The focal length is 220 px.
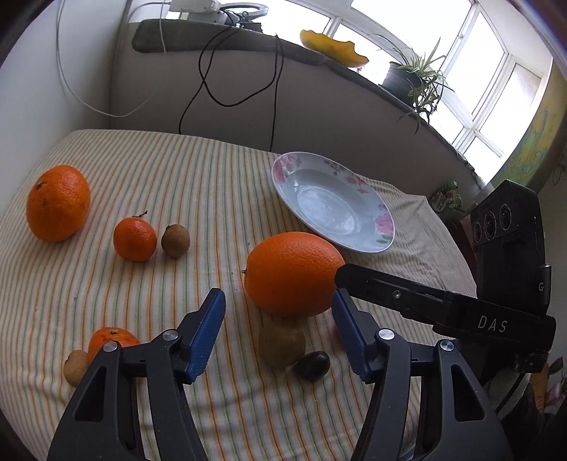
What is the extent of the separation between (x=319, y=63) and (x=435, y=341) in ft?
1.807

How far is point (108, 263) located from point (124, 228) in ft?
0.126

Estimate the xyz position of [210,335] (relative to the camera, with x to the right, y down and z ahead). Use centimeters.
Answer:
(-3.1, 4.5, 8.8)

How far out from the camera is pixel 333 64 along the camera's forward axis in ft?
1.214

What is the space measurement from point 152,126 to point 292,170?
381mm

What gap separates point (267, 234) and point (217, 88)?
1.224 ft

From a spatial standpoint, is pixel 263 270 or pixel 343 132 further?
pixel 343 132

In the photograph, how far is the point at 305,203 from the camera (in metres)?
0.270

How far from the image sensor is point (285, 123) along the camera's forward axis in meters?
0.486

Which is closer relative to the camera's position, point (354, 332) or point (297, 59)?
point (354, 332)

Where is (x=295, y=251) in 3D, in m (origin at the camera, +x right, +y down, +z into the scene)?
(0.010, 0.010, 0.139)

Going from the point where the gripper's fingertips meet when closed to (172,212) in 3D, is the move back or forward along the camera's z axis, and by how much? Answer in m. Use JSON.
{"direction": "forward", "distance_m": 0.064}

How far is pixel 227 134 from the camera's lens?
476 mm

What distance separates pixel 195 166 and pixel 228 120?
0.274 meters

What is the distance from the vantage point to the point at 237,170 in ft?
0.892

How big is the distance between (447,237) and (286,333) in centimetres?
47.1

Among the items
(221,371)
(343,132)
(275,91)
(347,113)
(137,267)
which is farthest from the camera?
(343,132)

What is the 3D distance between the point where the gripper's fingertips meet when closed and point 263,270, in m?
0.018

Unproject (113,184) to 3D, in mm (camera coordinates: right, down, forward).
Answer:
(-182, -56, 184)

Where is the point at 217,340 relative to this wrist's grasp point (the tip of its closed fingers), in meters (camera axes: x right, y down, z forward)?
(-0.043, 0.038, 0.006)

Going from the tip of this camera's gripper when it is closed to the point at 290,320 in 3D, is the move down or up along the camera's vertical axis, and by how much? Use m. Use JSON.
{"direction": "down", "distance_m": 0.025}

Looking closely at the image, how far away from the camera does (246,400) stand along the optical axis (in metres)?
0.113

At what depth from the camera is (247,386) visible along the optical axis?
12.1 cm

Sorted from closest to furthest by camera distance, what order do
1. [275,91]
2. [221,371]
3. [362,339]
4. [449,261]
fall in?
[362,339] → [221,371] → [449,261] → [275,91]

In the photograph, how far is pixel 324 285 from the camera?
138 mm

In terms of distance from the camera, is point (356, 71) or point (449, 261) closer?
point (449, 261)

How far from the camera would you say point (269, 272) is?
0.444 ft
